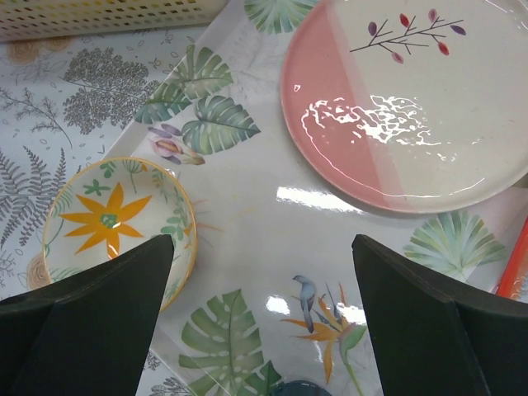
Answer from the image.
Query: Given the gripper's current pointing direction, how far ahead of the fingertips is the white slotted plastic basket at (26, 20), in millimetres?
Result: 227
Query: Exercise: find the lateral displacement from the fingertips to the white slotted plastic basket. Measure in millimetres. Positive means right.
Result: -212
